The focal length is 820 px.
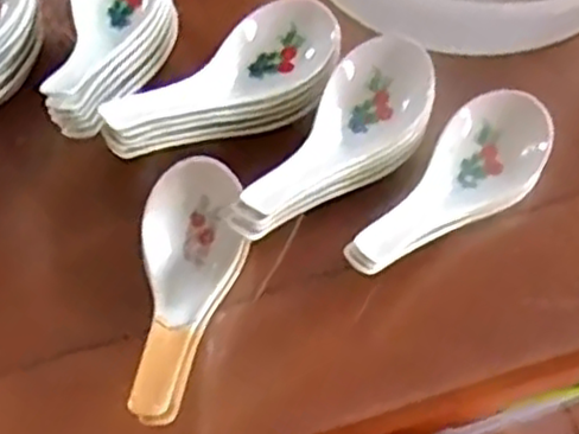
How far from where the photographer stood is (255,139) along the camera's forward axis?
1.333ft

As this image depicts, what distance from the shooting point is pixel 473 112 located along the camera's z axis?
1.276ft

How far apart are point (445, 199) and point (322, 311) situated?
3.06 inches

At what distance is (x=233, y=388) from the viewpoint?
14.87 inches

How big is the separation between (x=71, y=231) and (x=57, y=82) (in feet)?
0.252

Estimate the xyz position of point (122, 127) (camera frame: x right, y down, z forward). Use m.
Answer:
(-0.070, -0.038, 0.350)

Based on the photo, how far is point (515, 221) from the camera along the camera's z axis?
40.1 cm

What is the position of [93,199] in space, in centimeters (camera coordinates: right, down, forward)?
(-9.5, -0.8, 40.1)

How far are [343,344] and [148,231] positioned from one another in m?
0.104

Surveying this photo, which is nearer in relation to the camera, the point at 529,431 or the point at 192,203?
the point at 192,203

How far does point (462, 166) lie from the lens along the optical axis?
388 millimetres

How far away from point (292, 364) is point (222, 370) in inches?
1.27

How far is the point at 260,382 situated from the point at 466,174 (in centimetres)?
13.8

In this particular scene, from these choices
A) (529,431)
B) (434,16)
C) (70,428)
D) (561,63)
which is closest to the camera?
(70,428)

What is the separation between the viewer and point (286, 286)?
15.18 inches

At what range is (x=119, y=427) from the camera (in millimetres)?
369

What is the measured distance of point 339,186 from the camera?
36.9 centimetres

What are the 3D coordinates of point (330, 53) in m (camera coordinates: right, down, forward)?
(0.020, -0.079, 0.396)

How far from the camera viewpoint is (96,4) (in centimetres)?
41.9

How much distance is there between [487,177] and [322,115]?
0.274 feet

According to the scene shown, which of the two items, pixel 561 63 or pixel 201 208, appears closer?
pixel 201 208

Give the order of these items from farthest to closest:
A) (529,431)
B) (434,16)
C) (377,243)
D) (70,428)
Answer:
(529,431) > (434,16) > (70,428) > (377,243)
